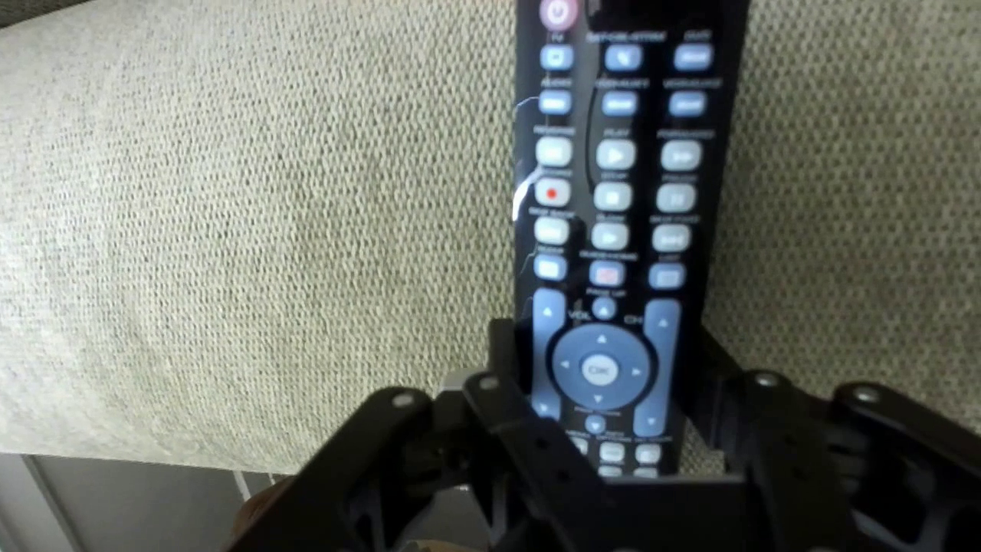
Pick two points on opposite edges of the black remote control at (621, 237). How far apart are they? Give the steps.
Actual size ~ 4.7 cm
Edge pixels: (516, 235), (711, 239)
Size in pixels = sqrt((711 - 516)**2 + (239 - 235)**2) = 195 px
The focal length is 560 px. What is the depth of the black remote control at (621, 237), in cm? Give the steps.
Depth = focal length * actual size / size in pixels = 560 * 4.7 / 195 = 13.5 cm
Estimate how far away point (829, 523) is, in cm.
7.4
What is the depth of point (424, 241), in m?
0.190
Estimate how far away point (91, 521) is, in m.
0.955
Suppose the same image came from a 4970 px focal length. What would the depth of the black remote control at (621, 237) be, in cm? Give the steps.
Depth = focal length * actual size / size in pixels = 4970 * 4.7 / 195 = 119.8 cm
